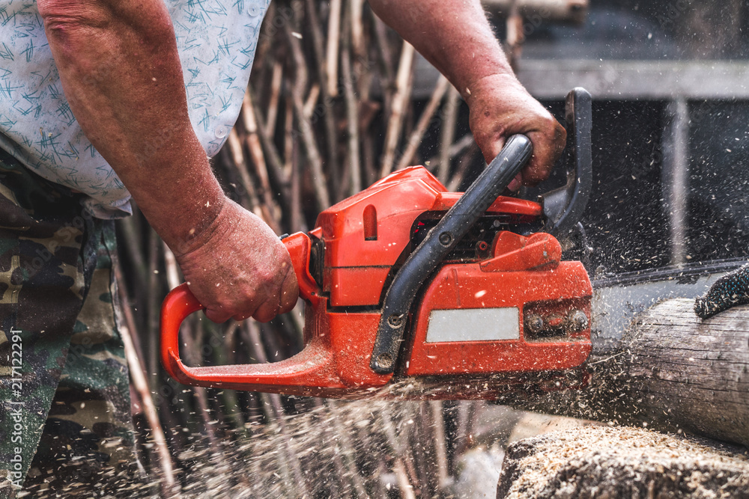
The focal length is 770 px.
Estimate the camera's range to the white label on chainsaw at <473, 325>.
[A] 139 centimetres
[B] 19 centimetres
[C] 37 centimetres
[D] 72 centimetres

D

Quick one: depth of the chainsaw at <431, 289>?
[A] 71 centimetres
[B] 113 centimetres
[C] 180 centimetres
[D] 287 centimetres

A

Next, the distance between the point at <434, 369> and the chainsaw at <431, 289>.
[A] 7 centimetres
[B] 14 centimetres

A

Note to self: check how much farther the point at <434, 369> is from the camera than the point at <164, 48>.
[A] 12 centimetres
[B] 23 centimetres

A

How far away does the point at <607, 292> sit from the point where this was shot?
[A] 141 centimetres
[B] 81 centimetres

B

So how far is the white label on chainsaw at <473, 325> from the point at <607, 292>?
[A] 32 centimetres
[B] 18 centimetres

B

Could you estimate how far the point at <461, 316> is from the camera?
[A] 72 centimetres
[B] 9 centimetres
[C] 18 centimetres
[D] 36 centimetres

A

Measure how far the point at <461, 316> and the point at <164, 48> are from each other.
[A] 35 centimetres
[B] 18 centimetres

A

